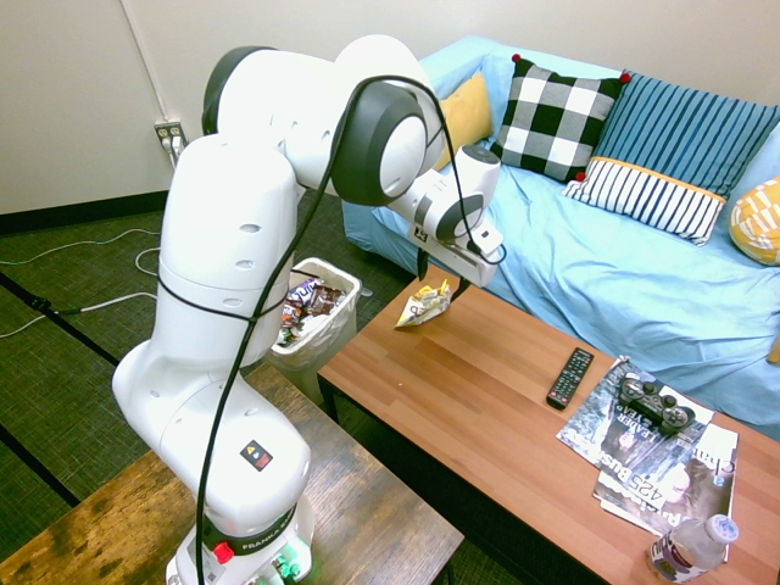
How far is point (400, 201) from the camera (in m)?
0.782
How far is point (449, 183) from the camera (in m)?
0.760
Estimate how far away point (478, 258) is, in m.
0.880
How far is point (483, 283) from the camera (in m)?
0.914
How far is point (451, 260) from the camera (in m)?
0.941
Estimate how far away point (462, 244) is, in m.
0.875
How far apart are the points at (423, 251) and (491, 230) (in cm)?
16.4
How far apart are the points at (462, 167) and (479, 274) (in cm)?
22.9
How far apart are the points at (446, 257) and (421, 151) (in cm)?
42.7
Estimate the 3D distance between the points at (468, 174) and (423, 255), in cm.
26.8
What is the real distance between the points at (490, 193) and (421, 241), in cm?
20.4
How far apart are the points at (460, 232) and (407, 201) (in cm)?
10.0
